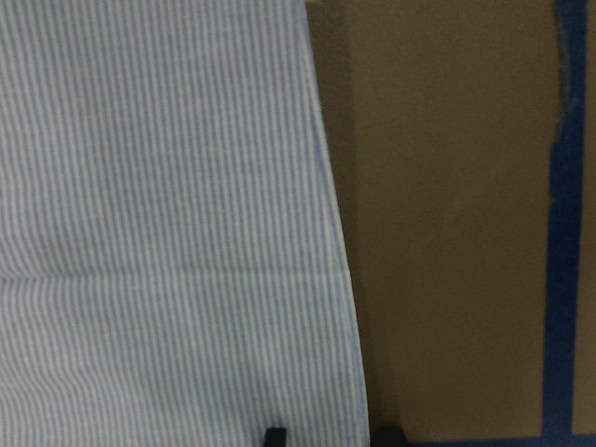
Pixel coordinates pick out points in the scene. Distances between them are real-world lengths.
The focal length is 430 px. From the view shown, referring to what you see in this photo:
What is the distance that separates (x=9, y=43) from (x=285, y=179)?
95mm

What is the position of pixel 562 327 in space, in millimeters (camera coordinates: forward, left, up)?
(142, -87, -35)

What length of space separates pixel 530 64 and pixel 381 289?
3.23 inches

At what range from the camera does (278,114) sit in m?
0.134

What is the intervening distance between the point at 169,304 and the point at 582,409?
0.477 feet

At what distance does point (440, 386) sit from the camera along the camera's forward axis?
14.7 cm

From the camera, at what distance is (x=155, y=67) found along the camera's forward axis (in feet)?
0.436

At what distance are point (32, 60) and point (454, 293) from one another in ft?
0.505

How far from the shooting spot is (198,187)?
0.457 ft

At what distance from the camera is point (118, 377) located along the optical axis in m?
0.151

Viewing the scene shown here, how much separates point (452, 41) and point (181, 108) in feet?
0.277

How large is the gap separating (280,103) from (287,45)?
0.68 inches

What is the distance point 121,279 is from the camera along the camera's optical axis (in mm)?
145

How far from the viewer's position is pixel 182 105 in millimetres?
135

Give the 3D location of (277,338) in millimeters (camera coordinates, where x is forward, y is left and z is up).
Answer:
(147, 8, -40)

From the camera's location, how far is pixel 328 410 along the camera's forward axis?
0.494ft

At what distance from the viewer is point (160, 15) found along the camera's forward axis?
0.426ft

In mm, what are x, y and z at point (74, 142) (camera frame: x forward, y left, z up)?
(138, 72, 26)
